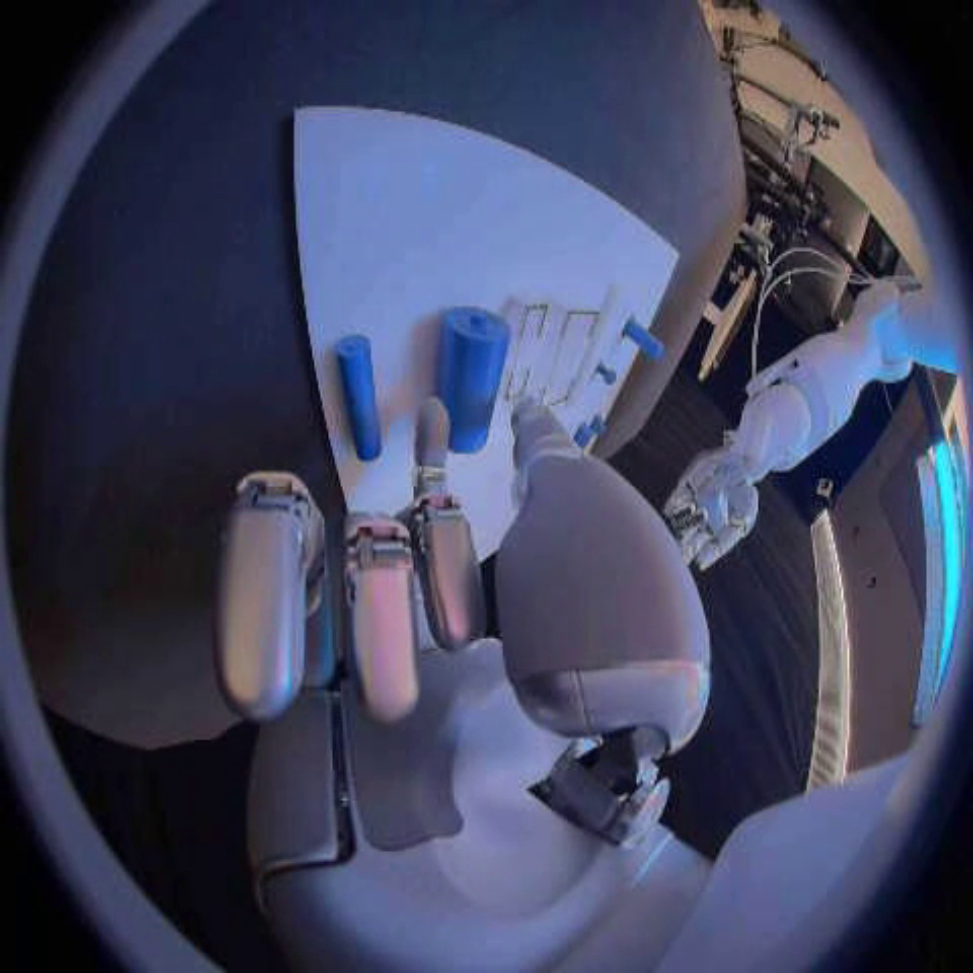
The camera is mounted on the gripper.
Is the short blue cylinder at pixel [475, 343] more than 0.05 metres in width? No.
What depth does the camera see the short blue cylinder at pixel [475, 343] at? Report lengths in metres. The camera is 0.114 metres from the short blue cylinder at pixel [475, 343].
